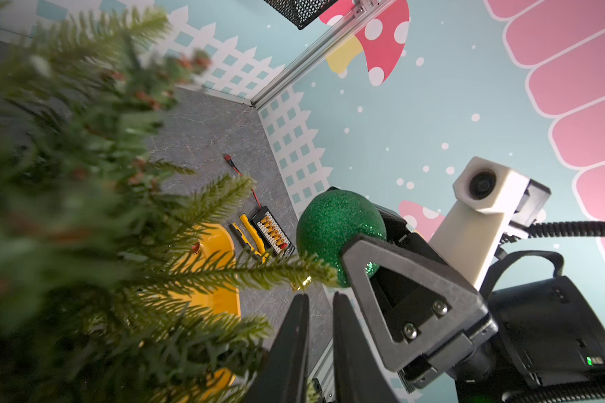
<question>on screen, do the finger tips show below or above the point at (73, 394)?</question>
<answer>above</answer>
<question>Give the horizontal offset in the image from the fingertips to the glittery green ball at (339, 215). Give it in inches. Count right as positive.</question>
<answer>0.6</answer>
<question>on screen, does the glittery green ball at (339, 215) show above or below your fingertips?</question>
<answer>above</answer>
